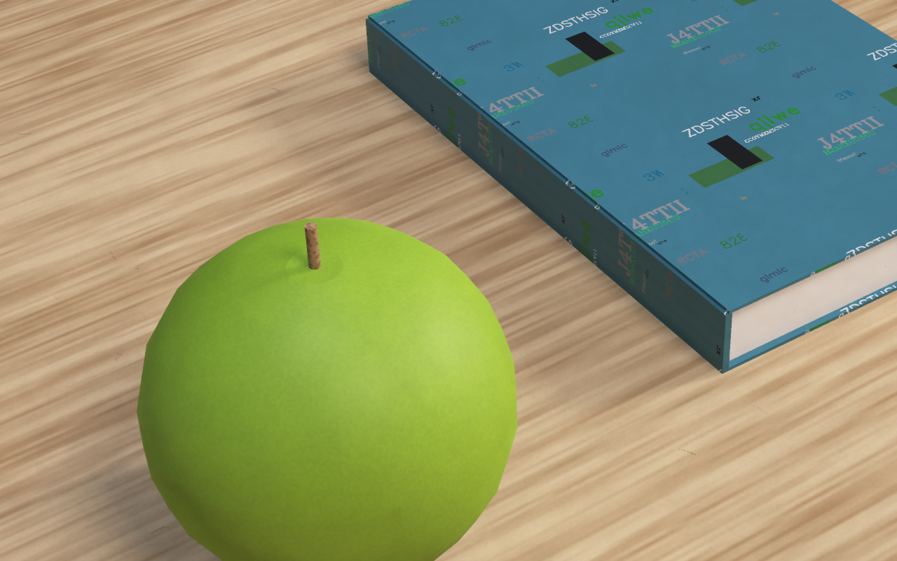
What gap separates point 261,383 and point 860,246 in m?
0.18

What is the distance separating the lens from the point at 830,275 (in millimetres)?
492

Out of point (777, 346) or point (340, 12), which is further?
point (340, 12)

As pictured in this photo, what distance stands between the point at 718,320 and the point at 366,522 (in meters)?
0.12

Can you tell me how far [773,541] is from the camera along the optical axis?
44.0 centimetres

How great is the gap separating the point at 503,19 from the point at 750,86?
0.08 meters

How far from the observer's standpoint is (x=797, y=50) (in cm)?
56.3

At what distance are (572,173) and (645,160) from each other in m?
0.02

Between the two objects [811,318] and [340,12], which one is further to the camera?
[340,12]

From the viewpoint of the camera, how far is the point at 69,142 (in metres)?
0.58

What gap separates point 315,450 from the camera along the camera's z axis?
1.266ft

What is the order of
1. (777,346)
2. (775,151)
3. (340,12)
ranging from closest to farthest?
(777,346), (775,151), (340,12)

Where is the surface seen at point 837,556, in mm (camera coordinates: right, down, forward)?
(86, 61, 436)

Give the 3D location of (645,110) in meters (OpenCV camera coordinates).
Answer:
(0.054, -0.047, 0.542)

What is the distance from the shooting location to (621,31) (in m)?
0.57

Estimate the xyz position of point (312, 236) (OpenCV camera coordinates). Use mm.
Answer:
(-27, -9, 396)

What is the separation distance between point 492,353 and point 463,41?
0.19 m

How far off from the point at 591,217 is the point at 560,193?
0.046ft

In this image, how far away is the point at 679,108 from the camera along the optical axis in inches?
21.36

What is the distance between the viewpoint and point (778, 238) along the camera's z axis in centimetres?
49.5

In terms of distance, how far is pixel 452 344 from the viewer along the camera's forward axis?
0.40 metres

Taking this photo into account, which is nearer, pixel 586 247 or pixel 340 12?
pixel 586 247

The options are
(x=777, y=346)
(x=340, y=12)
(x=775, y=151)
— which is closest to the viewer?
(x=777, y=346)
